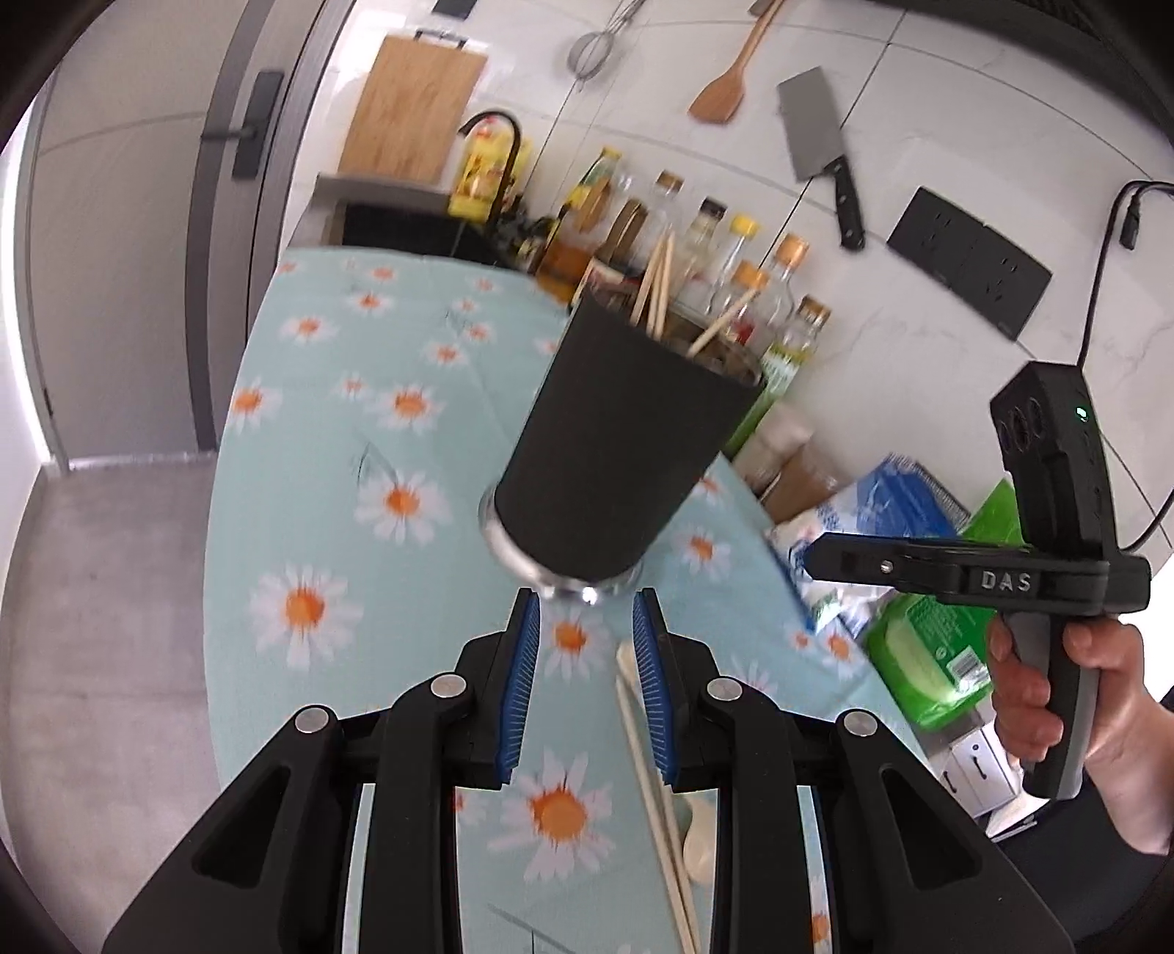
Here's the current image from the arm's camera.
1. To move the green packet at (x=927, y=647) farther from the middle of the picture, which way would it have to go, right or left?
Right.
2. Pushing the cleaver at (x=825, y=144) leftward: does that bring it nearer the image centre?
Yes.
